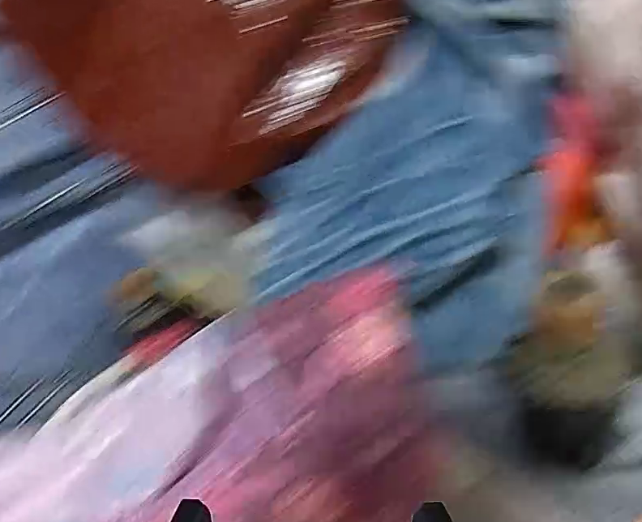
1. Compute the depth of the denim-blue garment at (417, 168) in camera coordinates. Answer in a sentence.
The picture puts the denim-blue garment at (417, 168) at a depth of 23.3cm.
2. Pixel (241, 378) is how far from the camera? Answer in a sentence.
Relative to the camera, pixel (241, 378) sits at a depth of 25.5cm.
3. In terms of distance from the camera, does the pink flowered fabric at (294, 411) exceed the dark red cloth at (197, 38)? Yes or no?
no
4. Taking depth into account, what's the distance between pixel (611, 174) and the denim-blue garment at (417, 168)? Answer in a sentence.
distance from pixel (611, 174) to the denim-blue garment at (417, 168) is roughly 9.6cm
5. I want to know how far pixel (163, 498) is from the camera. Tell me briefly.
The picture puts pixel (163, 498) at a depth of 22.5cm.
6. Give me the direct distance from pixel (310, 157) to the pink flowered fabric at (294, 411). Answer in a sentence.
The distance from pixel (310, 157) to the pink flowered fabric at (294, 411) is 14.0cm.
7. Does pixel (541, 2) lie farther from the camera than pixel (226, 200)? Yes or no?
no
